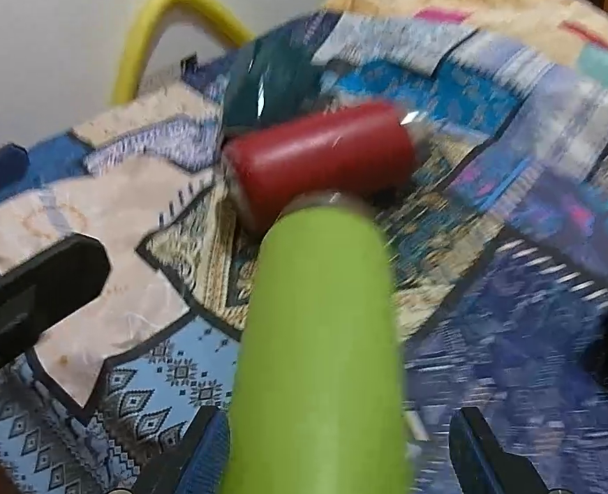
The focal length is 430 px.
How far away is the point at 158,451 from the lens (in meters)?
0.169

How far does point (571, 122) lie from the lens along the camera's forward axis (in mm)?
418

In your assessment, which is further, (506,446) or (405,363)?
(405,363)

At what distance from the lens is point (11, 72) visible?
0.888 metres

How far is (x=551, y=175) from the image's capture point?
0.962ft

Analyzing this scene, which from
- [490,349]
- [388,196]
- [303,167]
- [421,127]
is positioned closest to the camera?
[490,349]

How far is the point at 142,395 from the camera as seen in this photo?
184mm

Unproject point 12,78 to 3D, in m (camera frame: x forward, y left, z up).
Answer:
(0.898, 0.775, 0.479)

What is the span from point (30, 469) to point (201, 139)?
0.949 feet

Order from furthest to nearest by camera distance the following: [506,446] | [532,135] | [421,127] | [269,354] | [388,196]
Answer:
1. [532,135]
2. [388,196]
3. [421,127]
4. [506,446]
5. [269,354]

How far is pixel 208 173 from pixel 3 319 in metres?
0.247

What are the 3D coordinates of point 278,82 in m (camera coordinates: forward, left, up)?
(0.305, 0.020, 0.122)

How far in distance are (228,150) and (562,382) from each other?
0.702 feet

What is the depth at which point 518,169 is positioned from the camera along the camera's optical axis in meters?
0.300

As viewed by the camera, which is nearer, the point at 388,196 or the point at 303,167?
the point at 303,167

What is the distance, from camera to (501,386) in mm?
175

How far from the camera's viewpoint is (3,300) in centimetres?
8.1

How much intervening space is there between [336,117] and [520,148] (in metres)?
0.298

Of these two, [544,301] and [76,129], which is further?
[76,129]

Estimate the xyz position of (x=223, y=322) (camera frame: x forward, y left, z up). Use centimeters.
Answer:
(21.8, 4.2, -3.8)

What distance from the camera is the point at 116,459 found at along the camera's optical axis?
0.176 m

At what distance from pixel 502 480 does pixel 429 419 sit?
10.0 cm

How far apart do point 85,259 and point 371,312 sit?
0.089m
